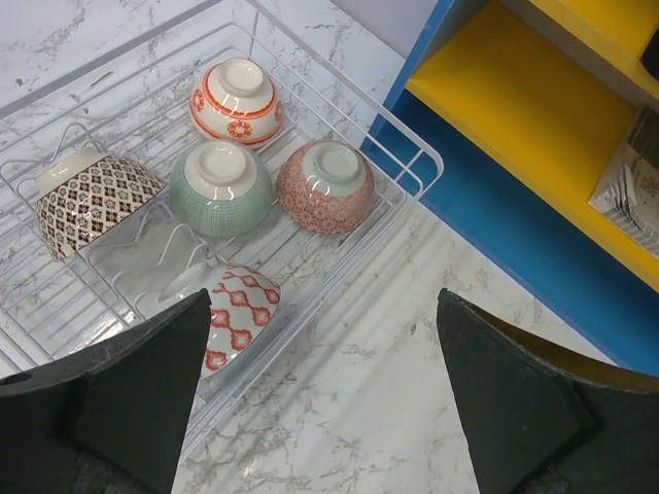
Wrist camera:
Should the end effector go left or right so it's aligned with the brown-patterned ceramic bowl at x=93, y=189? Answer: To line up with the brown-patterned ceramic bowl at x=93, y=189, the gripper must shift left.
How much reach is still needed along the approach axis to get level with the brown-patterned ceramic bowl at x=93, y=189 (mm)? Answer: The fingertips would come level with the brown-patterned ceramic bowl at x=93, y=189 after a forward move of 157 mm.
